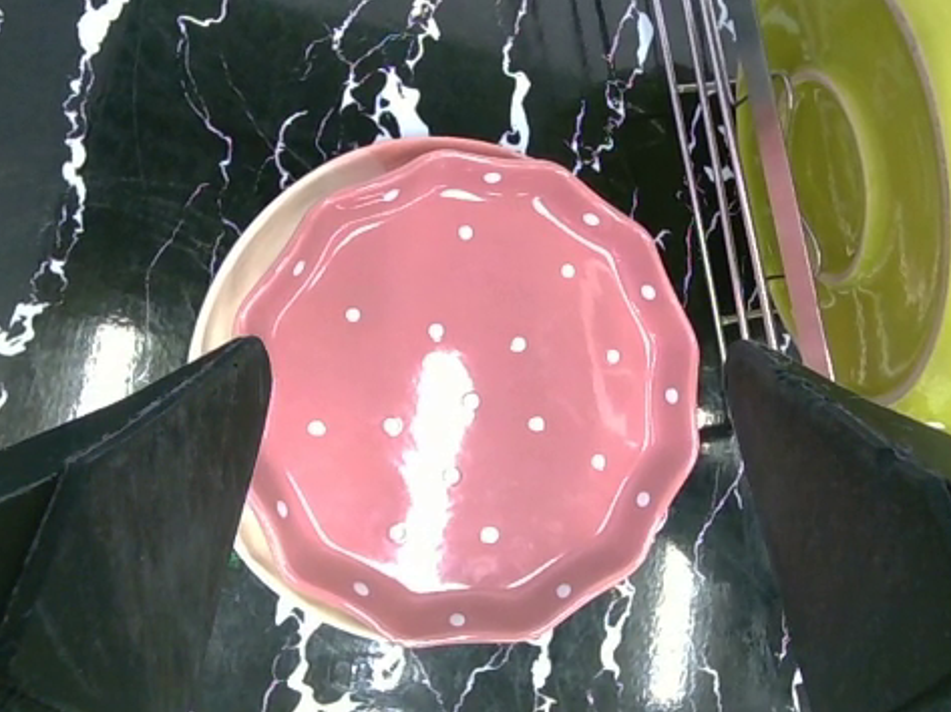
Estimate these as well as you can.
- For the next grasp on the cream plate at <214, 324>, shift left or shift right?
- Left
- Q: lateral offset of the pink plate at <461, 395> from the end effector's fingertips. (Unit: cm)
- 2.0 cm to the left
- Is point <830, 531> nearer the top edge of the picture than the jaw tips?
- No
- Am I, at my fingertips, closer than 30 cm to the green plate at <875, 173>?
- Yes
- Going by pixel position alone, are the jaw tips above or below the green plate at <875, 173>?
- Below
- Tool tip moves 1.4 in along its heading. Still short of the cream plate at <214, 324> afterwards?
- Yes
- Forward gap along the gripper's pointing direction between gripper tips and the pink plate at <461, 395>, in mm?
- 86 mm
